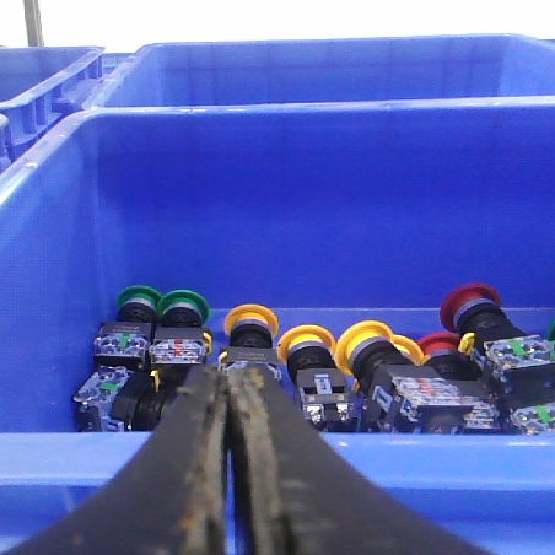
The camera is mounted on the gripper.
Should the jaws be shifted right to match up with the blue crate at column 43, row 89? no
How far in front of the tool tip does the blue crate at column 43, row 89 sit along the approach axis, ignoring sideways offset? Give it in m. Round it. Estimated 0.42 m.
